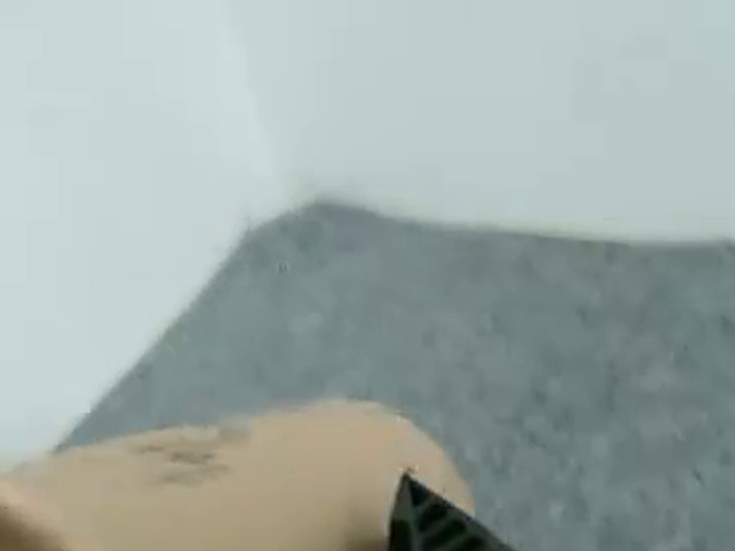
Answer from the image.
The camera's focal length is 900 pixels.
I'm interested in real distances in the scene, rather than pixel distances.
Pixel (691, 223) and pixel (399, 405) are 0.20 m apart.
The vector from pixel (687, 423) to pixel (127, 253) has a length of 0.33 m.
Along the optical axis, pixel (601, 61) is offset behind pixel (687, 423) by 0.08 m.
